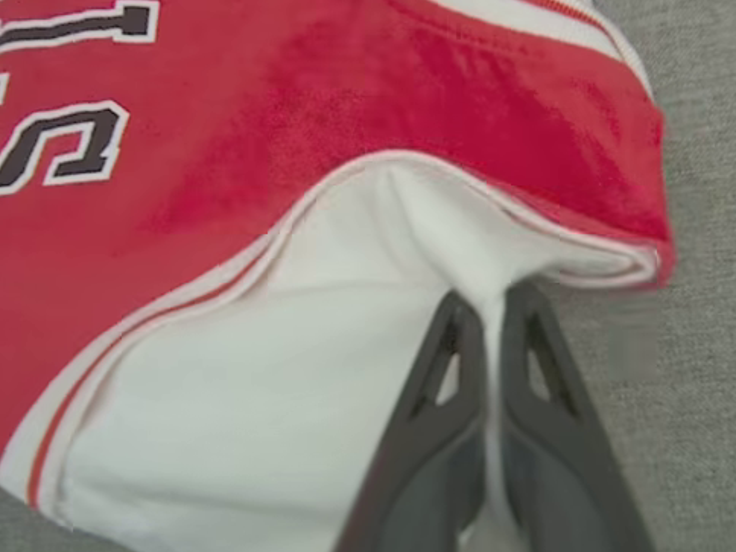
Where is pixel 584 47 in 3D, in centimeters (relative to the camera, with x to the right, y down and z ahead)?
(4.6, -4.9, 15.5)

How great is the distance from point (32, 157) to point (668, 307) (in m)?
0.172

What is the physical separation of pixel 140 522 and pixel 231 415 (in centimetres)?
2.9

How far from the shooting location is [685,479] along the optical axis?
16.6 cm

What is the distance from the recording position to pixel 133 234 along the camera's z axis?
202mm

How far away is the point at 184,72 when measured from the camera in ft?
0.679

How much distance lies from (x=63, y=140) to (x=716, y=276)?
0.174m

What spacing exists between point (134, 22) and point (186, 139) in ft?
0.133

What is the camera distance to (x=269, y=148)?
195mm

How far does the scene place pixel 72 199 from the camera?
0.687ft

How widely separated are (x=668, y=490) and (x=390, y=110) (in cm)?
11.1

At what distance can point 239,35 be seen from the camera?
0.673 feet

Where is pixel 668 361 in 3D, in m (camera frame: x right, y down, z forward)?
(0.070, 0.020, 0.169)

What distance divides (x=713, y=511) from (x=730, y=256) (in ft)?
0.192

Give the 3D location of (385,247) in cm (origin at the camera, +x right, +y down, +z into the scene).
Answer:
(0.3, -0.5, 12.8)

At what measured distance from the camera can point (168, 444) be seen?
0.137 m

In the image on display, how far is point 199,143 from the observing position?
201 millimetres

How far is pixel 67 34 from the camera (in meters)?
0.219
